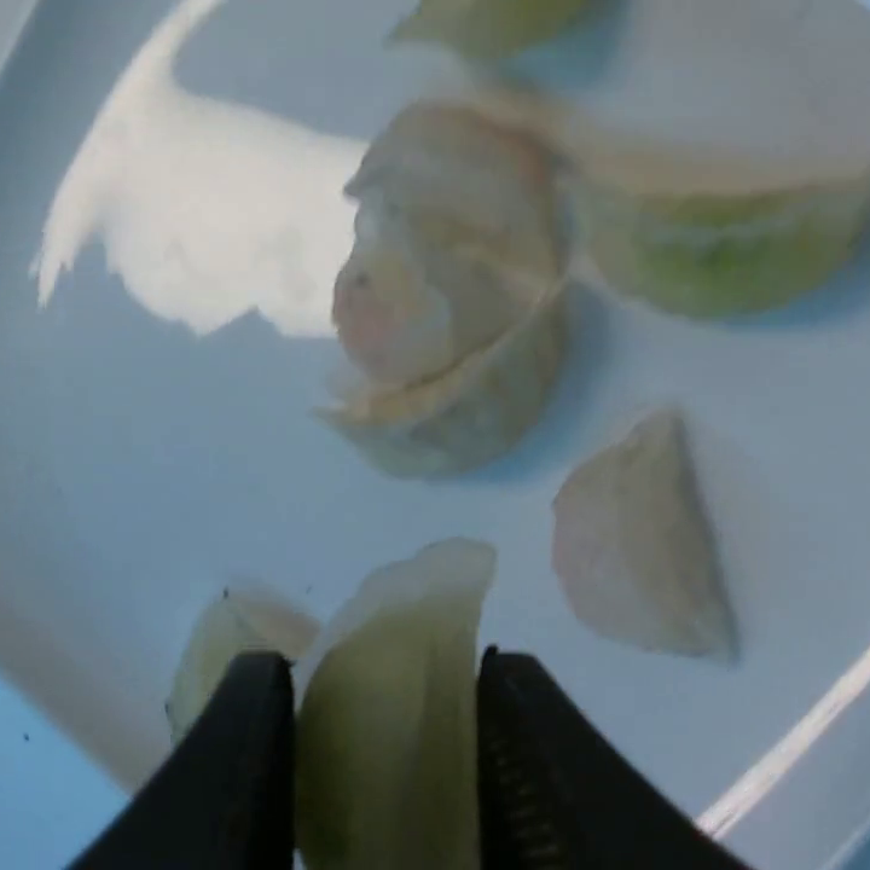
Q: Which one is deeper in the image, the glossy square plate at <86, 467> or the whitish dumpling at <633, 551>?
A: the glossy square plate
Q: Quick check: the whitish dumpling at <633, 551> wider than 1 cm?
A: yep
